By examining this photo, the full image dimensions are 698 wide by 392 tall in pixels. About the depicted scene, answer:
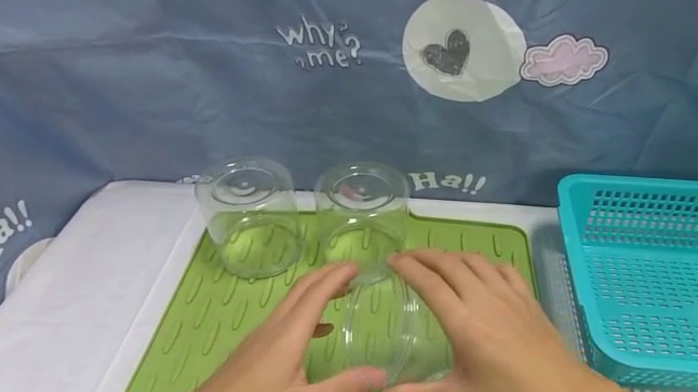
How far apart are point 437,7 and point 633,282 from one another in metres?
0.405

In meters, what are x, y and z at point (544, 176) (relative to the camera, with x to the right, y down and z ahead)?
(0.248, -0.027, 0.634)

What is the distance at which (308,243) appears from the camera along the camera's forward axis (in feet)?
2.063

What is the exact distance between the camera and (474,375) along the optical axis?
0.300 metres

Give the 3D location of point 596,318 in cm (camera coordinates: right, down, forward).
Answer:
(26.6, 14.6, 52.8)

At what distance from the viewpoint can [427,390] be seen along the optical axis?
320mm

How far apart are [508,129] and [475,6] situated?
16.3cm

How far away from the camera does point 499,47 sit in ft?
1.619

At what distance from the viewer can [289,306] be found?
1.116 ft

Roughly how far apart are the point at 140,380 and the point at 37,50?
0.376 meters

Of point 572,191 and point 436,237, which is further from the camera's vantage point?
point 436,237

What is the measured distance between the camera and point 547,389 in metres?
0.284

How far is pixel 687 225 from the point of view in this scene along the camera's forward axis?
57.3 centimetres

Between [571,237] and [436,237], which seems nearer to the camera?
[571,237]

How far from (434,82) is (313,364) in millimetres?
341

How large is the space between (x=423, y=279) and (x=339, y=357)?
0.741ft

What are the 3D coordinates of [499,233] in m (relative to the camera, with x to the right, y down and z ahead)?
(0.190, 0.052, 0.635)

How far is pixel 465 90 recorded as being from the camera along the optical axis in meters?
0.543

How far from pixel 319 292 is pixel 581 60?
0.370 m

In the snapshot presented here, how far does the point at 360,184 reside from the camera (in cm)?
54.5
